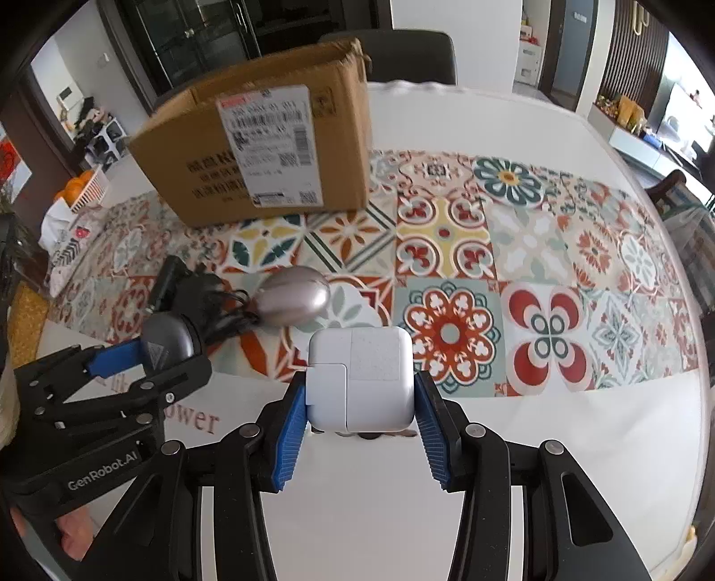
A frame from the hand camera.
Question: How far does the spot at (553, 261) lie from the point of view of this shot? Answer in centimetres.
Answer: 22.2 centimetres.

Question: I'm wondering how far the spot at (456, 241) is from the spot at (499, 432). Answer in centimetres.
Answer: It's about 17.1 centimetres.

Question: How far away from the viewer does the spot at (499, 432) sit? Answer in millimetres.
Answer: About 170 millimetres from the camera.

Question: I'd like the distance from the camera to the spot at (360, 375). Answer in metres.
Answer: Approximately 0.107 metres.

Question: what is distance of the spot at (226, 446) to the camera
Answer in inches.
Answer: Close to 2.6 inches.

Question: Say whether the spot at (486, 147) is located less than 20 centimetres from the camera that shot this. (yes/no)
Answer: no

